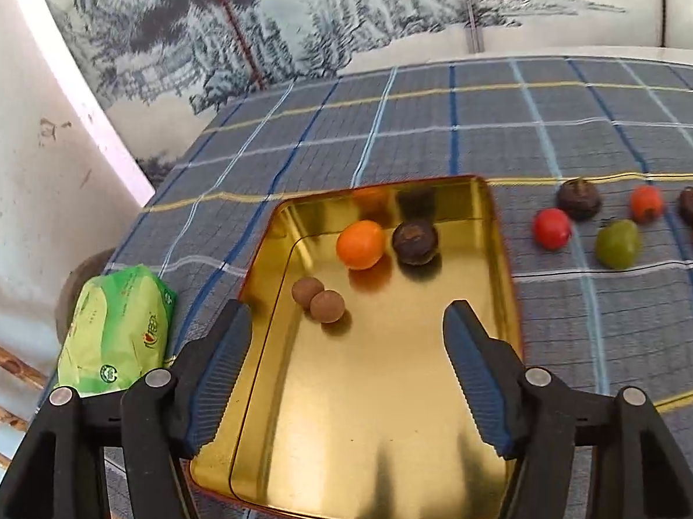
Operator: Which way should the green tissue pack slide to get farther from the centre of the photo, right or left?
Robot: left
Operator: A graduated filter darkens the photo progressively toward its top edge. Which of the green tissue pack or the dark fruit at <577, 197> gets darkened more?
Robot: the dark fruit
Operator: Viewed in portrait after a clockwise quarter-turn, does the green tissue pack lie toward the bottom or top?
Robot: top
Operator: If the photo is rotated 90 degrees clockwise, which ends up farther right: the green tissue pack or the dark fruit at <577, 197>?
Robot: the dark fruit
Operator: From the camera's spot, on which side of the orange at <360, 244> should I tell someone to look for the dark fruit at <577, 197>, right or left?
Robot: right
